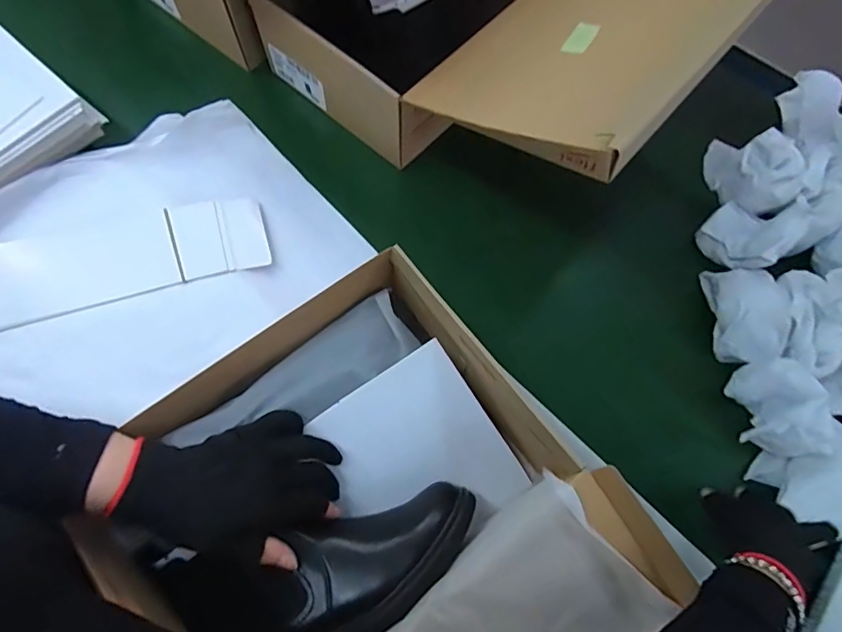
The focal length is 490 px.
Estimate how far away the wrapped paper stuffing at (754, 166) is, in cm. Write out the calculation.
Endpoints: (703, 169), (806, 169)
Real size ≈ 13.4 cm
Size in pixels = 806 − 703 = 103 px
Depth = focal length × real size / size in pixels = 490 × 13.4 / 103 = 63.7 cm
